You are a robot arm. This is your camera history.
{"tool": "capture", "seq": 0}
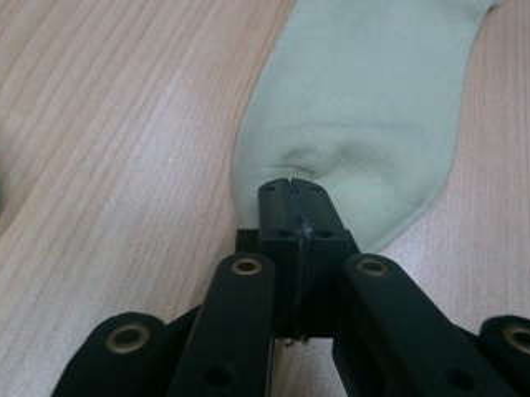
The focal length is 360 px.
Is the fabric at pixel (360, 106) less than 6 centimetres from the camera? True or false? false
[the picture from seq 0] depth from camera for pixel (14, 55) approximately 14.0 centimetres
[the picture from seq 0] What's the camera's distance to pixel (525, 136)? approximately 13.6 centimetres
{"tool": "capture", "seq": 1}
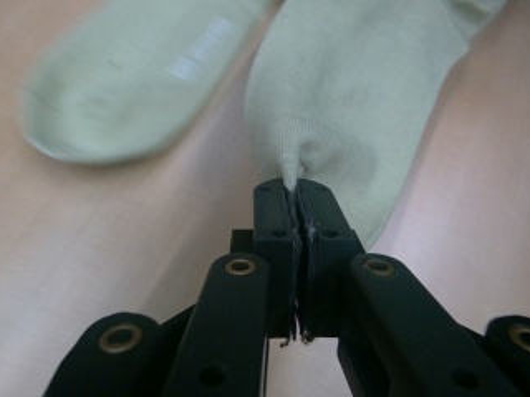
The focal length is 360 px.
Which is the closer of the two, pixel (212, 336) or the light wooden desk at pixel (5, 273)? pixel (212, 336)
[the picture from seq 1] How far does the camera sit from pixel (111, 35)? approximately 18.7 centimetres
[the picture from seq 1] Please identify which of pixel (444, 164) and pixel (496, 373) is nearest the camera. pixel (496, 373)
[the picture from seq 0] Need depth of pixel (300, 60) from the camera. approximately 14.2 centimetres
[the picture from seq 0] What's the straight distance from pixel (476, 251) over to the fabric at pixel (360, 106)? approximately 5.9 centimetres
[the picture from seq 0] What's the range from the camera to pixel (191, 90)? approximately 13.7 centimetres
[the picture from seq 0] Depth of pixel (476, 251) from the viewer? approximately 11.5 centimetres
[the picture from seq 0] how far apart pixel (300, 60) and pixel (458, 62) approximately 6.5 centimetres
